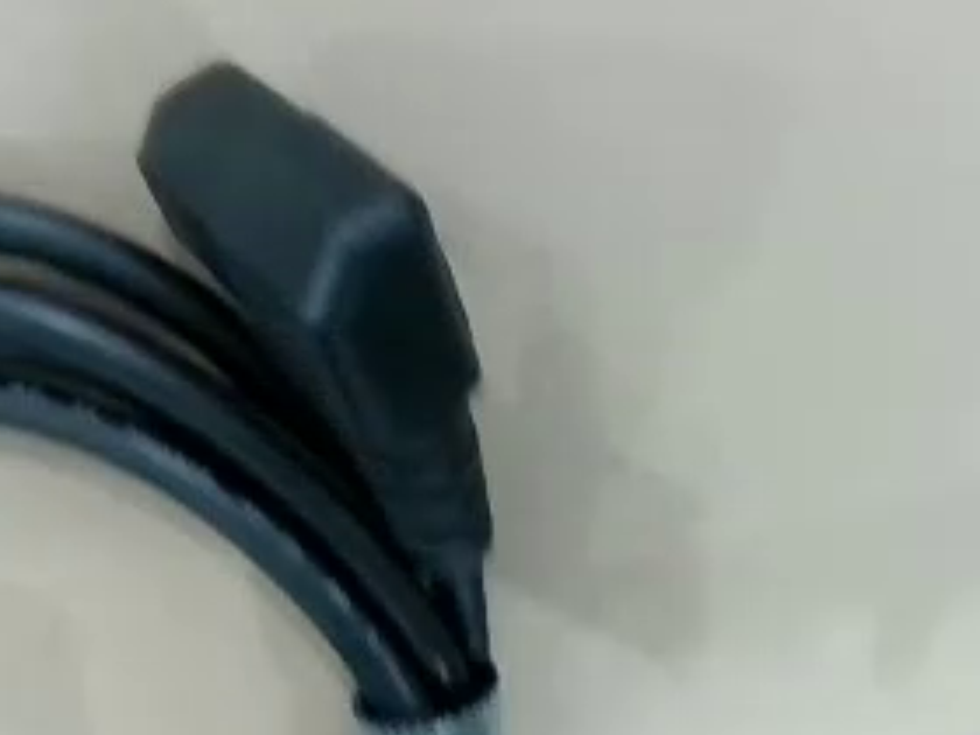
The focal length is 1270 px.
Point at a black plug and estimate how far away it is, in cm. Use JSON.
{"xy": [299, 222], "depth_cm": 10.9}
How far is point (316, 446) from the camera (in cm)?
14.1
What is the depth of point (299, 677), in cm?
16.0
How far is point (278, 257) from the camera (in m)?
0.110
